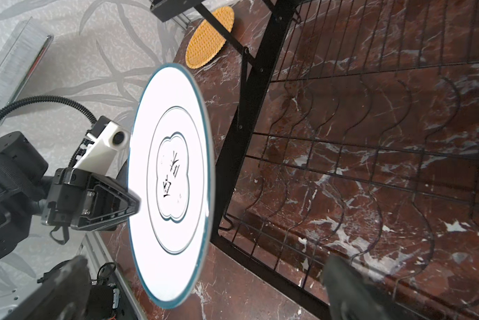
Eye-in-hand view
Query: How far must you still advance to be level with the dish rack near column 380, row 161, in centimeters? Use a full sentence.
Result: The approach-axis offset between the TCP and the dish rack near column 380, row 161 is 16.4 cm.
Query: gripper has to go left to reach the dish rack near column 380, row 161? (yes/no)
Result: no
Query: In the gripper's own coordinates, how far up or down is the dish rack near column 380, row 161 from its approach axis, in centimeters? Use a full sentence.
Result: In the gripper frame, the vertical correction needed to align with the dish rack near column 380, row 161 is 6.0 cm down.
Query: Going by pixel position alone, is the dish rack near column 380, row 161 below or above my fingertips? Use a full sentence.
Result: In the photo, the dish rack near column 380, row 161 is above the fingertips.
